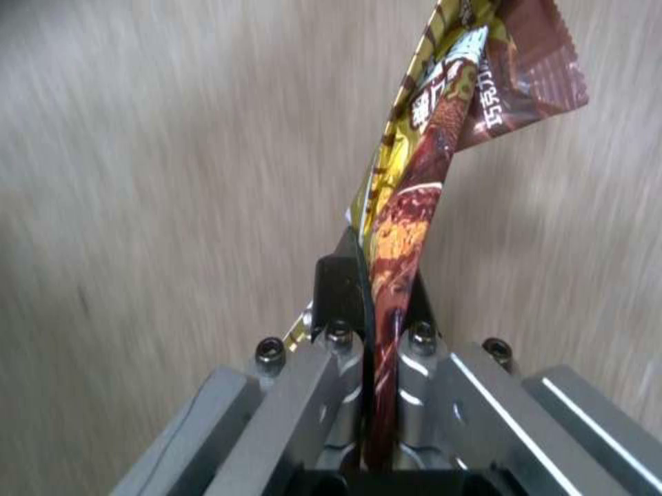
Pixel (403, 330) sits 4.0 inches from the camera.
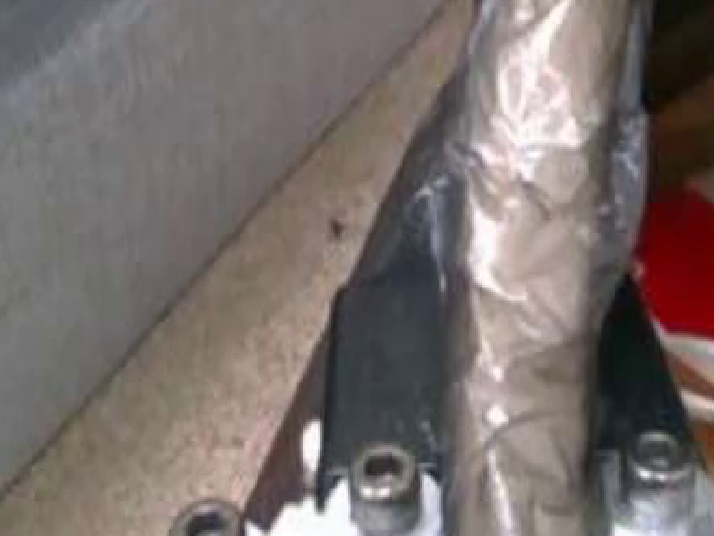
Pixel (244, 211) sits 21.5 inches from the camera.
